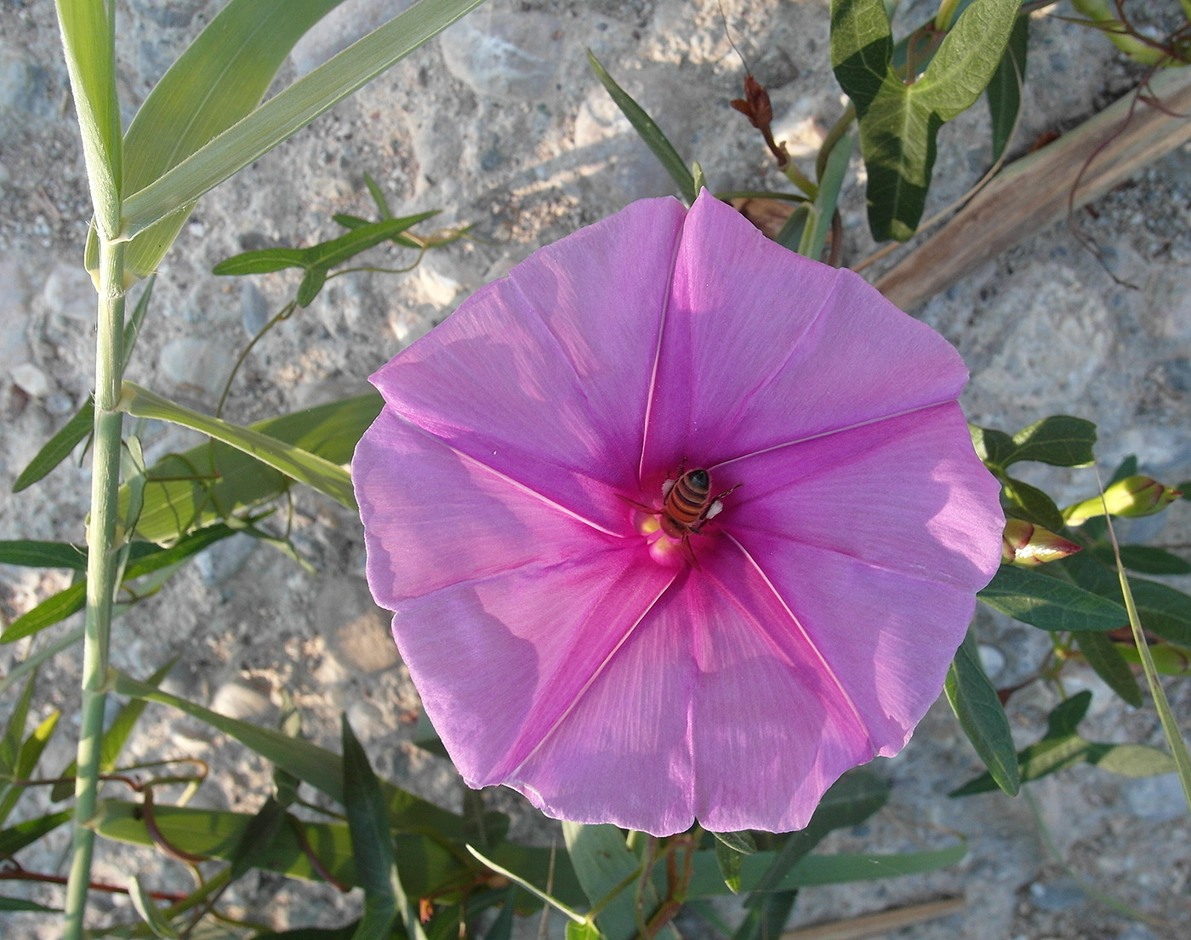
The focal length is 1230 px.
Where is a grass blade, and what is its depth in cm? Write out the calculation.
Pixel: (648, 133)
Edges: (587, 50), (696, 196)
Span in pixels = sqrt((696 - 587)^2 + (196 - 50)^2) = 182 px
True span ≈ 2.6 cm
Distance from the camera = focal length * true span / span in pixels = 1230 * 2.6 / 182 = 17.6 cm
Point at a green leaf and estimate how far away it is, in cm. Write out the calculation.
Pixel: (301, 760)
Edges: (109, 675), (461, 834)
Span in pixels = sqrt((461 - 109)^2 + (834 - 675)^2) = 386 px
True span ≈ 6.4 cm
Distance from the camera = focal length * true span / span in pixels = 1230 * 6.4 / 386 = 20.4 cm
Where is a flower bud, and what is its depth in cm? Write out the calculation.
Pixel: (1125, 500)
Edges: (1062, 515), (1176, 490)
Span in pixels = sqrt((1176 - 1062)^2 + (515 - 490)^2) = 117 px
True span ≈ 1.5 cm
Distance from the camera = focal length * true span / span in pixels = 1230 * 1.5 / 117 = 15.8 cm
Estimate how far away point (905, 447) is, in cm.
13.8
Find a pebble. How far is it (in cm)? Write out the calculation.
Pixel: (505, 54)
Edges: (440, 44), (560, 61)
Span in pixels = sqrt((560 - 440)^2 + (61 - 44)^2) = 121 px
True span ≈ 2.1 cm
Distance from the camera = focal length * true span / span in pixels = 1230 * 2.1 / 121 = 21.3 cm
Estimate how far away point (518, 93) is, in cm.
21.2
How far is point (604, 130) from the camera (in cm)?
21.1
